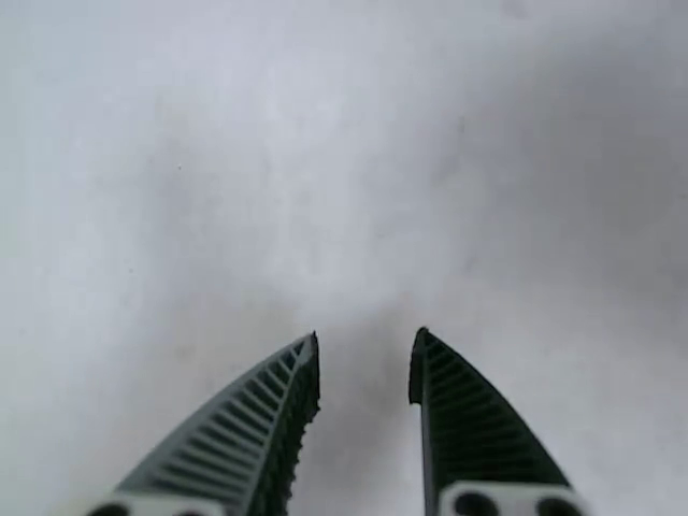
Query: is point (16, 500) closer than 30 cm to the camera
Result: yes
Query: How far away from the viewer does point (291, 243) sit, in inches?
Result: 6.9
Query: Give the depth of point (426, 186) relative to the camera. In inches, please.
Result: 6.5
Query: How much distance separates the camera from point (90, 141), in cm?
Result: 21.0
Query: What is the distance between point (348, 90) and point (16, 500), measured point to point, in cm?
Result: 20.1
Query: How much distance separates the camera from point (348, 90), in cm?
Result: 18.2
